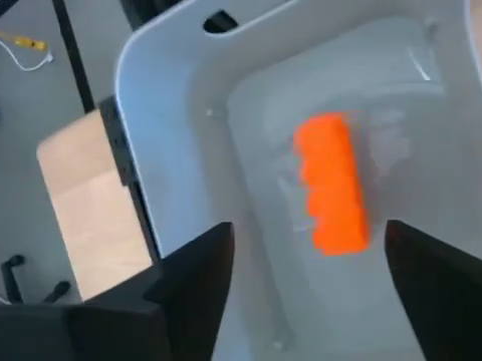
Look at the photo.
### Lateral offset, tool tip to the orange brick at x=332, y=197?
0.6 inches to the right

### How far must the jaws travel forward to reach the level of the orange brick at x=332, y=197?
Around 2.0 inches

